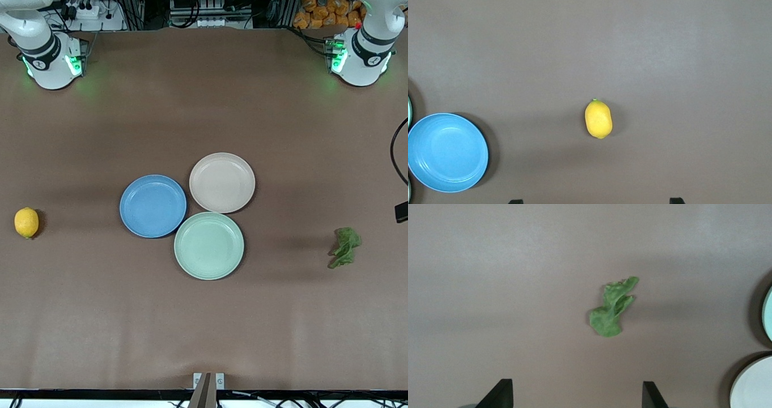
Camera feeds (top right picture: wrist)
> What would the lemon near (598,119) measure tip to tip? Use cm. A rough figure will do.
Estimated 9 cm.
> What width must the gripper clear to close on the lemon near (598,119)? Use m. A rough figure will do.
Close to 0.06 m.
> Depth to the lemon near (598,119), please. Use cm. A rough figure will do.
55 cm from the camera.
